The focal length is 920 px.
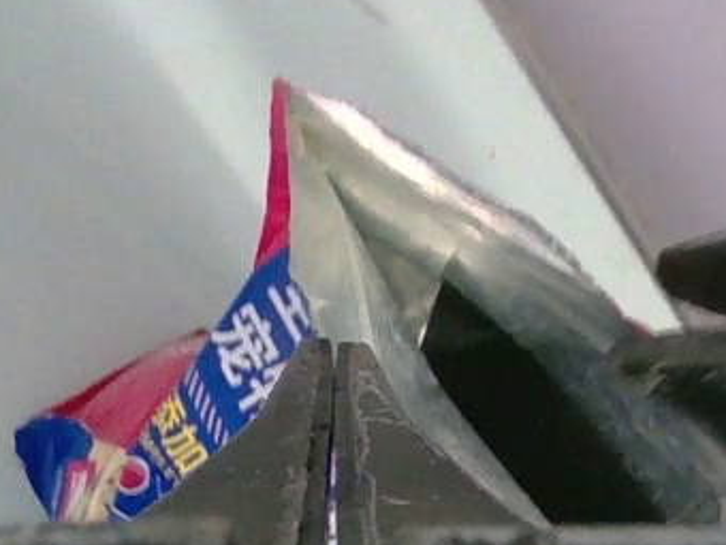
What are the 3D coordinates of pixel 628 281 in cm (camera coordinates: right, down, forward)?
(18.3, 0.6, 63.8)

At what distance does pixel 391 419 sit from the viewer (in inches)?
4.25

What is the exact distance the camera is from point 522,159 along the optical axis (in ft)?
2.06

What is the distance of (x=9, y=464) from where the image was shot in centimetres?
40.8

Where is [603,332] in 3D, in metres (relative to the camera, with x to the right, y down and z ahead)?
(0.053, 0.013, 0.203)

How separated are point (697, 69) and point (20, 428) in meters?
0.49

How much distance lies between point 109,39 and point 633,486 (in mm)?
408

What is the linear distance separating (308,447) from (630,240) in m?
0.62

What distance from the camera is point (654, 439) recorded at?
194 mm

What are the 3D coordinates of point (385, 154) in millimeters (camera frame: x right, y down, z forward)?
(5, -26, 201)

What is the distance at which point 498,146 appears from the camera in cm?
62.1

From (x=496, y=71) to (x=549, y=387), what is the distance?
0.48 meters

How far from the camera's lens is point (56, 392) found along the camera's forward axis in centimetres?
42.9

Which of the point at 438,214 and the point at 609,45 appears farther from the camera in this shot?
the point at 609,45

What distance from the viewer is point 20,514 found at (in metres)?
0.40

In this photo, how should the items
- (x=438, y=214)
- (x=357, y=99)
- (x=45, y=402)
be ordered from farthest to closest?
(x=357, y=99) → (x=45, y=402) → (x=438, y=214)

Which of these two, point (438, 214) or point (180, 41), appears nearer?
point (438, 214)

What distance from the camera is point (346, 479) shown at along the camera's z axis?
9.2 centimetres

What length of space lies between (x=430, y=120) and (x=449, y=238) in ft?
1.34

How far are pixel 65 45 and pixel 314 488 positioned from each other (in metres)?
0.45

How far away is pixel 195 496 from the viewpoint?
0.280 ft

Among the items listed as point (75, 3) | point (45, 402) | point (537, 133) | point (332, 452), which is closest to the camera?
point (332, 452)

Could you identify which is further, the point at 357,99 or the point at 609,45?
the point at 609,45
